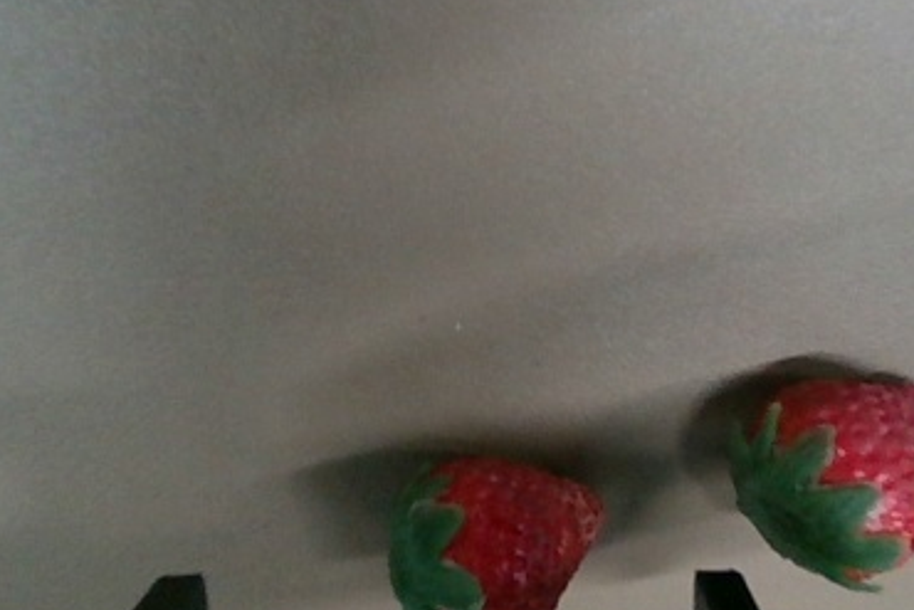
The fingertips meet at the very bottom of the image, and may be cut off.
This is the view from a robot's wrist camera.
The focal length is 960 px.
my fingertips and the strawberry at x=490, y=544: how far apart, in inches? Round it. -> about 1 inch
